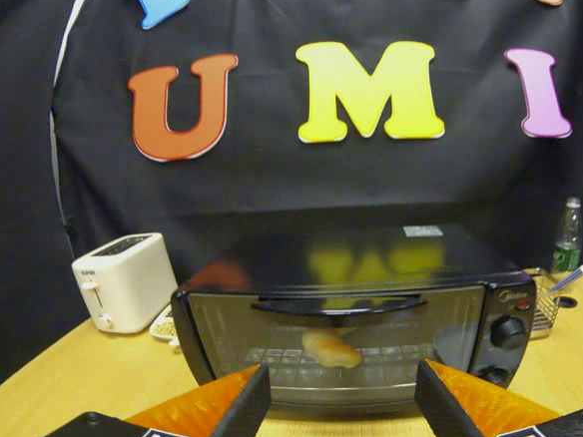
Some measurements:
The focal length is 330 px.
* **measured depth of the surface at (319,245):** 35.4 centimeters
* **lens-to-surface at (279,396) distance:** 26.4 centimeters
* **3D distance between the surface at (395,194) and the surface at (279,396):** 50.0 centimeters
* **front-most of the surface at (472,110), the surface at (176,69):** The surface at (472,110)
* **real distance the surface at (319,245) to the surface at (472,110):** 51.5 centimeters
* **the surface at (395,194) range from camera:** 62.8 centimeters
